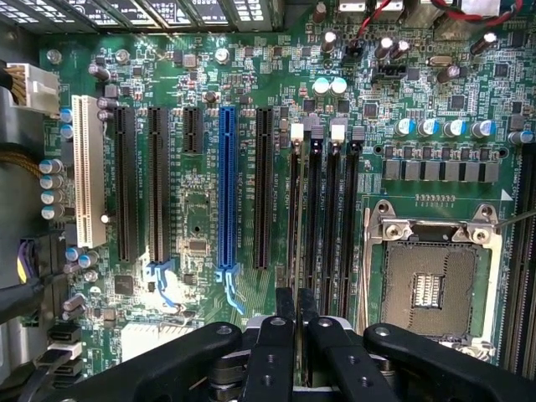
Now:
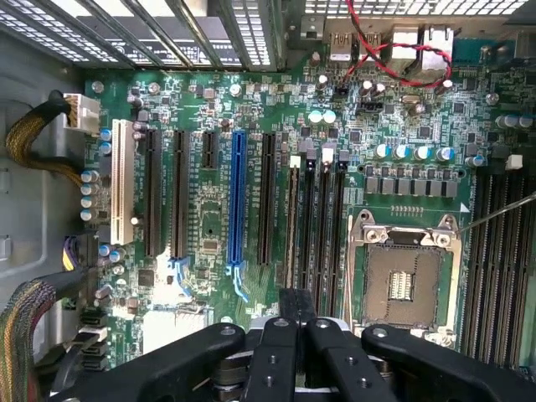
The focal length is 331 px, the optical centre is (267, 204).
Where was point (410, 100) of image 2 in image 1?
[440, 62]
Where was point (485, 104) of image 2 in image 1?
[534, 64]
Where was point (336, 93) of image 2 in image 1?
[347, 55]
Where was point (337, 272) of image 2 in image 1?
[350, 276]
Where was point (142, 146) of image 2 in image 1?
[111, 128]
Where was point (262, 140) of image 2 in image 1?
[256, 117]
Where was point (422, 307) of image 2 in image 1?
[453, 316]
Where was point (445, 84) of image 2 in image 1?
[488, 38]
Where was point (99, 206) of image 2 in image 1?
[64, 202]
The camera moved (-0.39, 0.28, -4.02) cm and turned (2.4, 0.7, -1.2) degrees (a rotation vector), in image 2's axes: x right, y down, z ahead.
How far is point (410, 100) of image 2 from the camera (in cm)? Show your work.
In image 1: (440, 62)
Lens distortion: small
With the camera's turn undone = (440, 62) rotated by (-2.4, -0.7, 1.2) degrees = (435, 82)
Parallax in x = 435 - 410 = 25 px
Pixels from centre = 435 - 267 = 168 px
Depth = (focal length × move right - pixels from centre × move ahead) / parallax = (331 × (-0.39) - 168 × (-4.02)) / 25 = (-129.09 - (-675.36)) / 25 = 546.27 / 25 = 21.9 cm
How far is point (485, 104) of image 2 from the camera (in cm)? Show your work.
In image 1: (534, 64)
Lens distortion: small
With the camera's turn undone = (534, 64) rotated by (-2.4, -0.7, 1.2) degrees = (526, 87)
Parallax in x = 526 - 485 = 41 px
Pixels from centre = 526 - 267 = 259 px
Depth = (focal length × move right - pixels from centre × move ahead) / parallax = (331 × (-0.39) - 259 × (-4.02)) / 41 = (-129.09 - (-1041.18)) / 41 = 912.09 / 41 = 22.2 cm
